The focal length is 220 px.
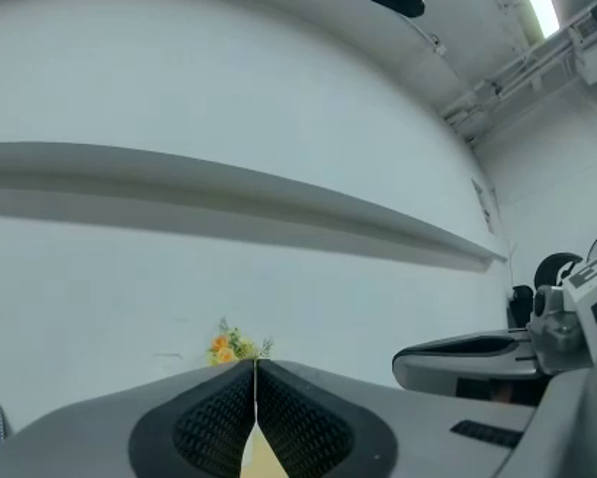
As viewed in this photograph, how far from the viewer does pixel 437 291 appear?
1312 mm

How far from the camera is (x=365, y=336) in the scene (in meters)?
0.869

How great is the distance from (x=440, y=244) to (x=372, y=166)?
36.98 inches

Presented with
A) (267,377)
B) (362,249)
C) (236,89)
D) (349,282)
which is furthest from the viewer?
(362,249)

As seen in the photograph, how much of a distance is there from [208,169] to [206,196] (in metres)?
0.135

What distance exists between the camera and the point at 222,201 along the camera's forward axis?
28.54 inches

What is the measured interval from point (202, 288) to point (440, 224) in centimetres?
130.8

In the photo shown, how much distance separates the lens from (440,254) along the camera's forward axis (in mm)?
1481

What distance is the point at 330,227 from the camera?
0.957 meters

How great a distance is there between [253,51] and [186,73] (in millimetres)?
430

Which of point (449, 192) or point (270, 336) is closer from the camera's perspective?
point (270, 336)

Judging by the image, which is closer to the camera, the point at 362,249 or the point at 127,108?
the point at 127,108

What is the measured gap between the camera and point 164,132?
509 millimetres

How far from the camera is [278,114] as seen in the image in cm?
77.1

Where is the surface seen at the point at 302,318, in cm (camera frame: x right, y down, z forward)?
(2.1, 27.8, 73.9)

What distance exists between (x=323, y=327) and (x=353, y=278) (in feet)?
0.870

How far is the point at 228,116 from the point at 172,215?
37.3 cm

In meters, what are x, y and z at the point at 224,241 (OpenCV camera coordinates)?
(-0.238, 0.008, 0.680)

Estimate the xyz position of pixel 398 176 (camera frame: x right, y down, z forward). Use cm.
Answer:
(51.7, -31.9, 110.0)

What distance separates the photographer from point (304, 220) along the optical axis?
0.891 metres

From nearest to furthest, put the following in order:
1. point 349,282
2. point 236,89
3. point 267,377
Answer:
point 267,377, point 236,89, point 349,282

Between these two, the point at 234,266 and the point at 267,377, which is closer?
the point at 267,377

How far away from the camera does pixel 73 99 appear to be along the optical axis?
378mm
